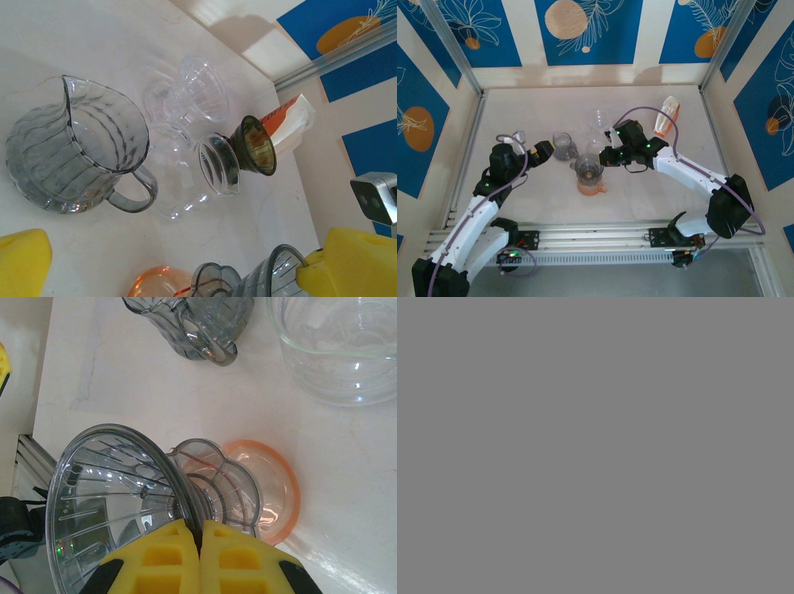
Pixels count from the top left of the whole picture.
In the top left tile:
tool tip to the pitcher @ (77, 149) along axis: 10.4 centimetres
tool tip to the small funnel @ (255, 144) along axis: 37.0 centimetres
the small funnel @ (255, 144) side relative to gripper (left/right): right
